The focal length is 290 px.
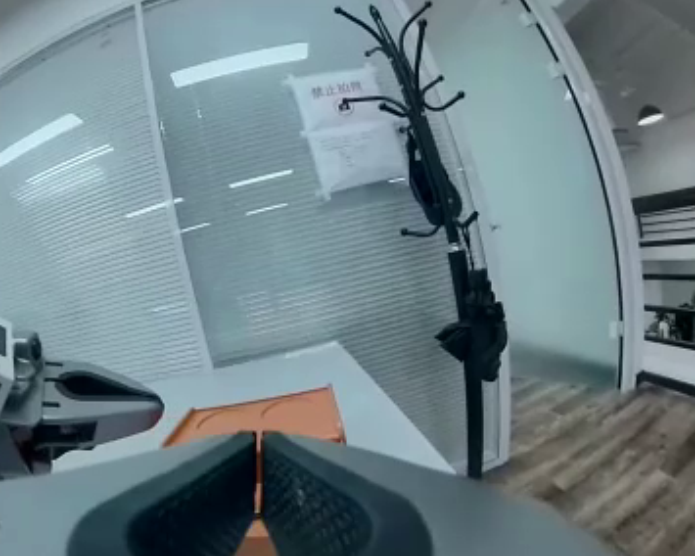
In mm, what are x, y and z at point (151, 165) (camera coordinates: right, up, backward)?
(-687, 427, -877)

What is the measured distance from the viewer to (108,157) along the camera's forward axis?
83.6cm

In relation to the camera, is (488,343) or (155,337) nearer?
(488,343)

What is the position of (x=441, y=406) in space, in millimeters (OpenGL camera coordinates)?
(386, -494, -1147)

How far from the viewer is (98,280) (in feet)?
2.735

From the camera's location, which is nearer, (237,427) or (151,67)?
(237,427)

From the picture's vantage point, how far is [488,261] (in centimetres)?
117.8

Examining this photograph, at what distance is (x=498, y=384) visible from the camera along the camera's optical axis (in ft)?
3.968

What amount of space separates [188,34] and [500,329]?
5.000 ft

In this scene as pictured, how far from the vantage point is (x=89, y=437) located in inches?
5.82

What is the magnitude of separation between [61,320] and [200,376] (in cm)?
64.4

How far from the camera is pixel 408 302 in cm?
110.3

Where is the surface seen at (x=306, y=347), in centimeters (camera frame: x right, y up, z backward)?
(-13.7, -24.5, -102.1)

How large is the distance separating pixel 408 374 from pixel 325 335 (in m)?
0.350

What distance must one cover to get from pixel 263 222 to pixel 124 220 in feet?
1.720

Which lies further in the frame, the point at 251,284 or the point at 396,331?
the point at 396,331

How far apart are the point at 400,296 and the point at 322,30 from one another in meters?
1.102

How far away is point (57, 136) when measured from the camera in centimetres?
77.5

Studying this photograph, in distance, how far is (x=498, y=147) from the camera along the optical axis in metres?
1.300

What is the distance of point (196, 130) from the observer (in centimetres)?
92.2

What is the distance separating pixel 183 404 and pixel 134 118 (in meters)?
1.063
